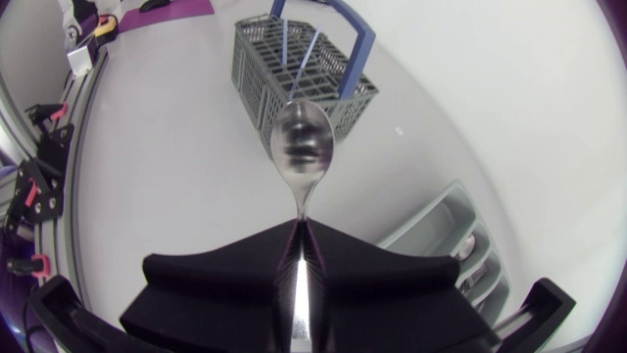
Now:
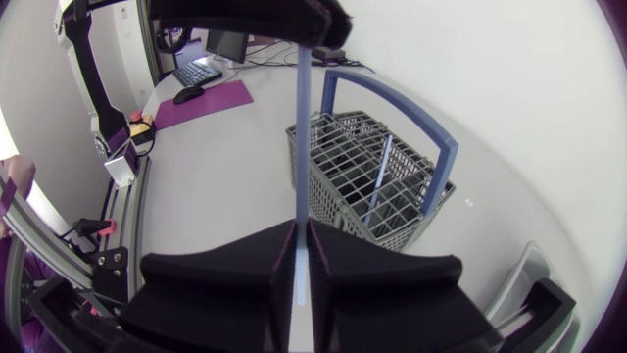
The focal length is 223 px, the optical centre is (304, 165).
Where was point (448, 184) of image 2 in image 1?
[369, 83]
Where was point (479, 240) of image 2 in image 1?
[404, 163]
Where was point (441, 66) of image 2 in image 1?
[403, 17]
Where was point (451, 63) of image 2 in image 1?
[413, 16]
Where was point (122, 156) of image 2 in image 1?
[86, 46]
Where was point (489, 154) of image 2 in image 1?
[431, 103]
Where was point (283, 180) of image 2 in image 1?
[225, 74]
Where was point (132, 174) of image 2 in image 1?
[90, 65]
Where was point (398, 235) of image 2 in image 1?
[313, 105]
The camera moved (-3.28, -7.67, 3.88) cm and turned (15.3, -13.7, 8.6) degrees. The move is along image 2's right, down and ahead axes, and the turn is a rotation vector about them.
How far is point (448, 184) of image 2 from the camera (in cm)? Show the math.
Same point in image 1: (369, 83)
Lens distortion: too large to triangulate
Estimated depth ~ 24.4 cm
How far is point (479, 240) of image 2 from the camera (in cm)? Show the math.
Same point in image 1: (404, 163)
Lens distortion: too large to triangulate
Estimated depth ~ 29.7 cm
